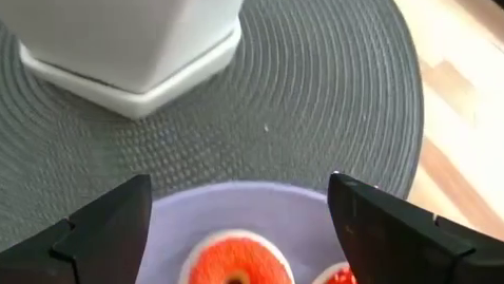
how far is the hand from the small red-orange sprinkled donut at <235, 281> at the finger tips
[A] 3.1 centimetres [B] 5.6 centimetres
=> B
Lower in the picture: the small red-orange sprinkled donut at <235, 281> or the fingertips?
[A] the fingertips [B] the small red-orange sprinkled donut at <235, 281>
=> B
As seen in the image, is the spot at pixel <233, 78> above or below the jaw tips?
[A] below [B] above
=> B
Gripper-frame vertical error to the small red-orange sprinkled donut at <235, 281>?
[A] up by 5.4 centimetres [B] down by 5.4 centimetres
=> B
